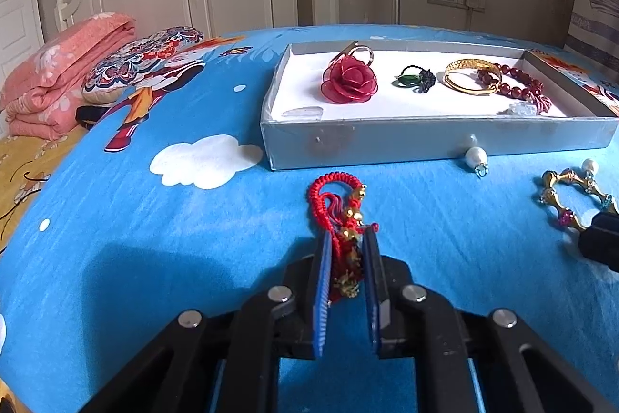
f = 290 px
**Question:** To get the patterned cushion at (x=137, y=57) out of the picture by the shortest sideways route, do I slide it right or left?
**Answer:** left

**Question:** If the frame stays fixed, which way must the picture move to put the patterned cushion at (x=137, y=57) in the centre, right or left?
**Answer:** right

